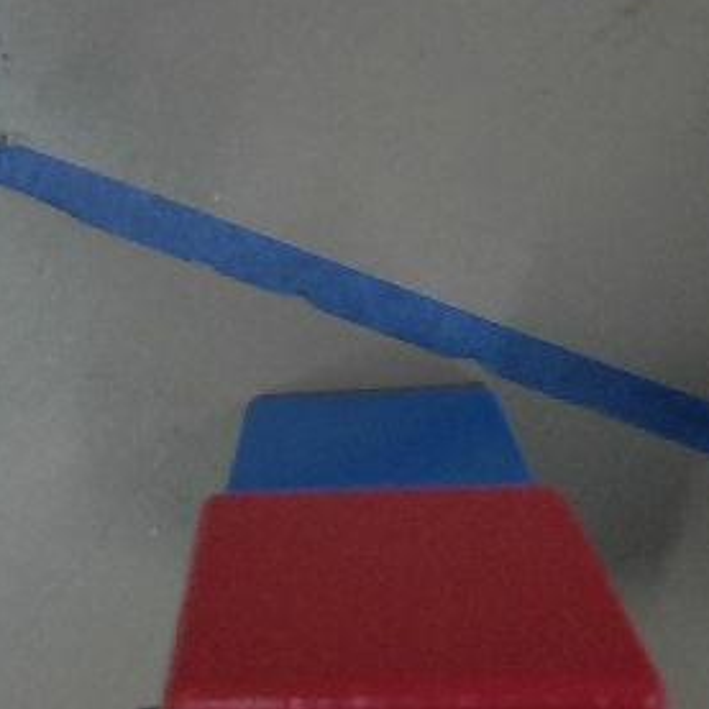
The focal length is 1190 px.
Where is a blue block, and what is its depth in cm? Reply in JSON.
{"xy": [413, 436], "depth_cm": 20.3}
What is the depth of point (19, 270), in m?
0.226
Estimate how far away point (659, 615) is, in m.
0.242
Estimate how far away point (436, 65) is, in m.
0.214
